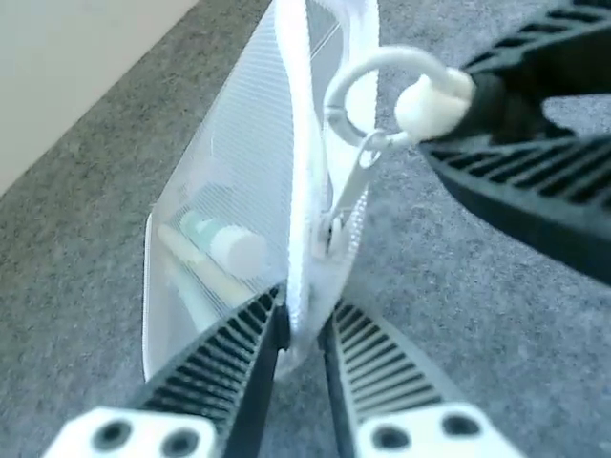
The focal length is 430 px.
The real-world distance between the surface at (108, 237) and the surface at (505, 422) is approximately 28.3 centimetres.
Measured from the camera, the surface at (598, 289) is 21.7 centimetres away.
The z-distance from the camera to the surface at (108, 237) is 32.3 centimetres.
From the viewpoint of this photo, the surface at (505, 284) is 23.2 centimetres away.
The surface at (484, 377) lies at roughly 21.6 centimetres from the camera.
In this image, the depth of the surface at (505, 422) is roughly 20.7 centimetres.
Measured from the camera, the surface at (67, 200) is 35.5 centimetres away.
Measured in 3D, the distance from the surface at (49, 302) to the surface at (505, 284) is 30.0 centimetres.
